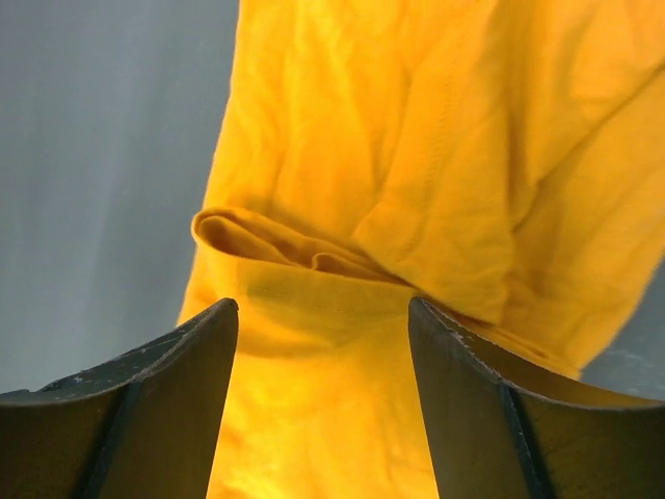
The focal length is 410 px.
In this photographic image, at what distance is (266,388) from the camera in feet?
0.578

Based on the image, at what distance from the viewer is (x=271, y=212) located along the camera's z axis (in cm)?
17.7

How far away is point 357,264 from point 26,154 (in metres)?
0.273

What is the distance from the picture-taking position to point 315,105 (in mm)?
170

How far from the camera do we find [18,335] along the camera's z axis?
0.980 feet

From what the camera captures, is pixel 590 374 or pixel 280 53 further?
pixel 280 53

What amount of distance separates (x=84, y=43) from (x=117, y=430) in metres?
0.278

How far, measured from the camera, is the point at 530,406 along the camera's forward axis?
0.201 feet

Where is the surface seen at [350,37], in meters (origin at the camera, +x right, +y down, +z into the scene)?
(0.007, -0.085, 0.159)

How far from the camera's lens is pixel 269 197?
0.178 m

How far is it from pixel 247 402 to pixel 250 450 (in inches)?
0.89

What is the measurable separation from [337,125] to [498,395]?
12.5 cm

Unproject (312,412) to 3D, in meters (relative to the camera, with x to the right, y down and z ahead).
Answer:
(-0.009, 0.067, 0.172)

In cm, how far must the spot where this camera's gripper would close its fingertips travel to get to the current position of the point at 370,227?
3.5

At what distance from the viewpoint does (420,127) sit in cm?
14.3

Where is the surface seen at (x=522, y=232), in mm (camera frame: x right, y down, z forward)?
(65, -7, 140)

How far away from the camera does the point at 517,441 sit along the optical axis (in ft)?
0.212

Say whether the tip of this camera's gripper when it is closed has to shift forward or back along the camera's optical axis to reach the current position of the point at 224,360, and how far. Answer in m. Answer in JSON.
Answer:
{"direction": "back", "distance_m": 0.019}

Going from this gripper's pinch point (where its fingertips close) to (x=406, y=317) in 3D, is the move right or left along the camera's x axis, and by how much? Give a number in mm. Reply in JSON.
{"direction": "right", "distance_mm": 31}

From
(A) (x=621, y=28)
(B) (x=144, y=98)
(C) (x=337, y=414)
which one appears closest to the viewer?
(A) (x=621, y=28)

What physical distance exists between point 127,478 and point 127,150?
0.712 ft

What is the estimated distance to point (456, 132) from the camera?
0.134 metres

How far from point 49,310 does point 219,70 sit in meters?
0.206

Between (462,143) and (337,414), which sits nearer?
(462,143)

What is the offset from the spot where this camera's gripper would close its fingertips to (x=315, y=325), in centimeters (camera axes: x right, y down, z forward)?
(-0.3, 0.9, 1.3)

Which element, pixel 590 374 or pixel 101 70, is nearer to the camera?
pixel 590 374

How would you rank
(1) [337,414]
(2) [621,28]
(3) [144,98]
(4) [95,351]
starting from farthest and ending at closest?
(4) [95,351], (3) [144,98], (1) [337,414], (2) [621,28]
